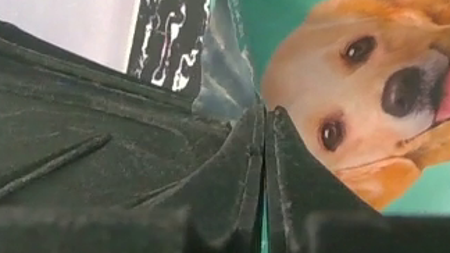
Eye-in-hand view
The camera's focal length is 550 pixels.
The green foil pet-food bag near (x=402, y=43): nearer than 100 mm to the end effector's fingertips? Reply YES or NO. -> YES
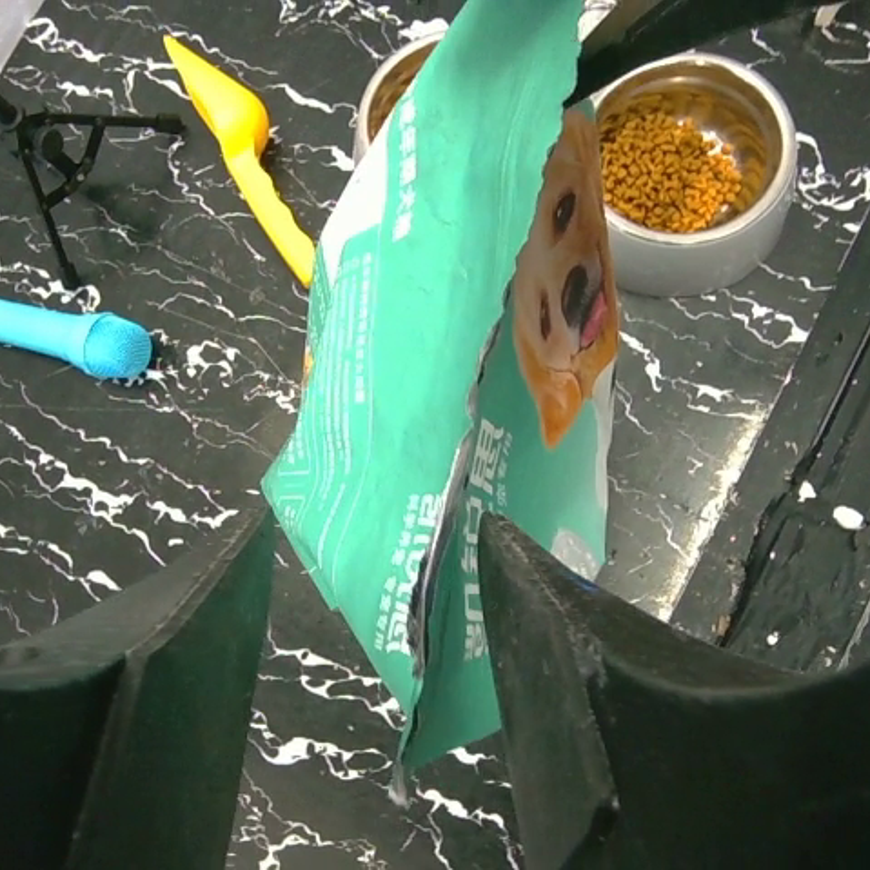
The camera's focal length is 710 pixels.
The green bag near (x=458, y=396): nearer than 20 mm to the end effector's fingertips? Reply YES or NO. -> NO
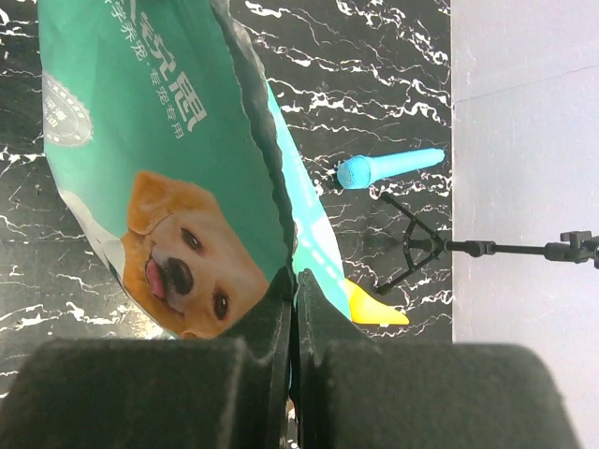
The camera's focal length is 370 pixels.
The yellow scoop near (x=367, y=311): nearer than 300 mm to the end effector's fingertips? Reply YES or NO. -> NO
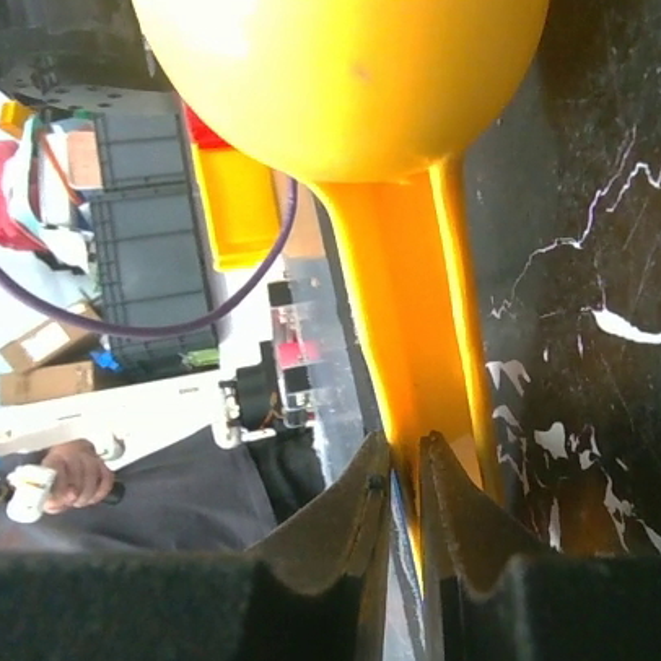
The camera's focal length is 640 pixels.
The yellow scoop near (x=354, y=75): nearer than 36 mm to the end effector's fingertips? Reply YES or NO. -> NO
